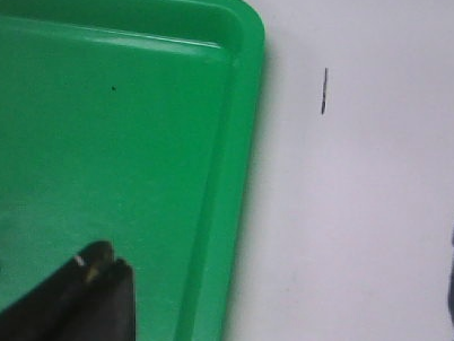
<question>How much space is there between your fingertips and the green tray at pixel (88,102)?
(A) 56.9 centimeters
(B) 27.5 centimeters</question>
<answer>B</answer>
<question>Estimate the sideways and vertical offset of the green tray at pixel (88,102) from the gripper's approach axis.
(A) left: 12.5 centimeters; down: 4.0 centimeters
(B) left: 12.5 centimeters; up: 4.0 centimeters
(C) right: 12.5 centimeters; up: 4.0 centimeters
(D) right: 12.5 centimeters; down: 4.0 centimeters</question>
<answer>A</answer>
